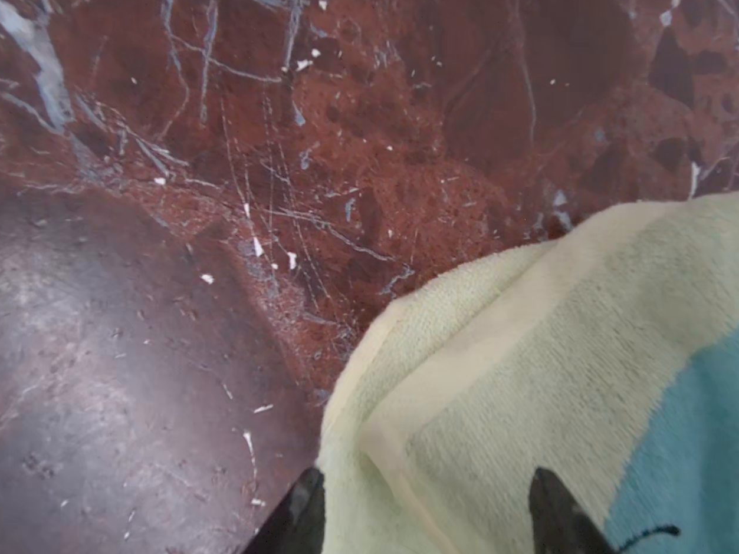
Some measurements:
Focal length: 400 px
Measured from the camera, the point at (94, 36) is 0.127 m away.
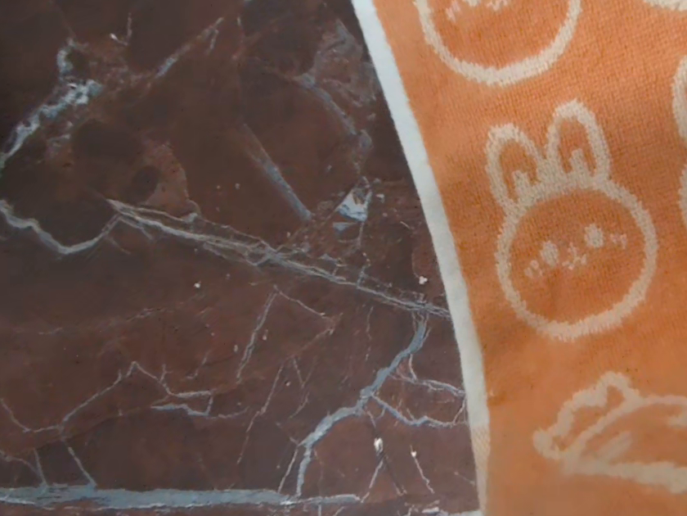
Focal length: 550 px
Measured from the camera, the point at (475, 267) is 0.170 m away.
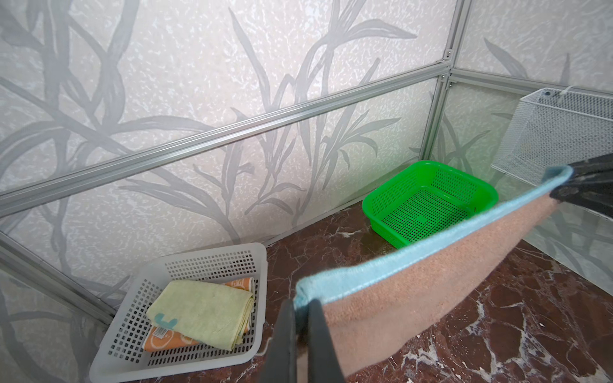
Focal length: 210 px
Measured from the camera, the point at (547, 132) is 0.515 m away.
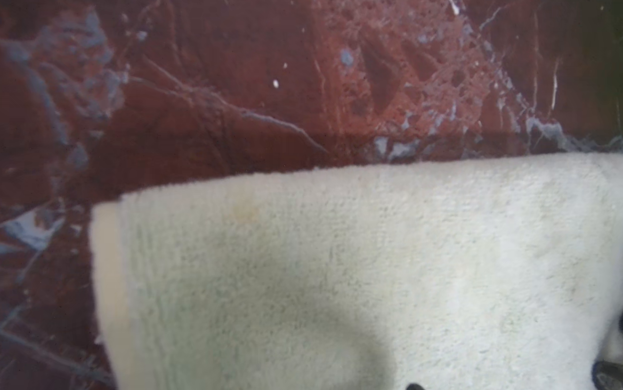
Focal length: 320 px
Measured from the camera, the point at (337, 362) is 0.092 m away.
